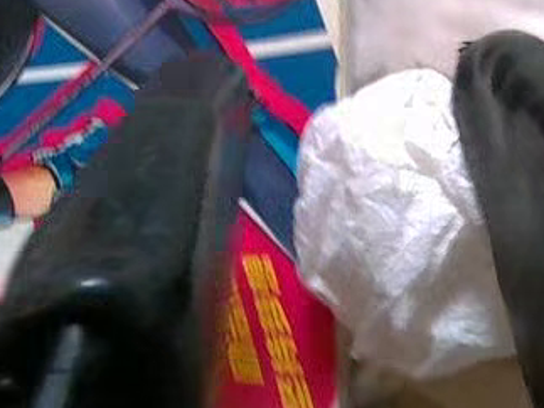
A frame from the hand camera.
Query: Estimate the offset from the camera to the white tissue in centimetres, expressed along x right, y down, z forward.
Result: (0.6, 0.9, 9.6)
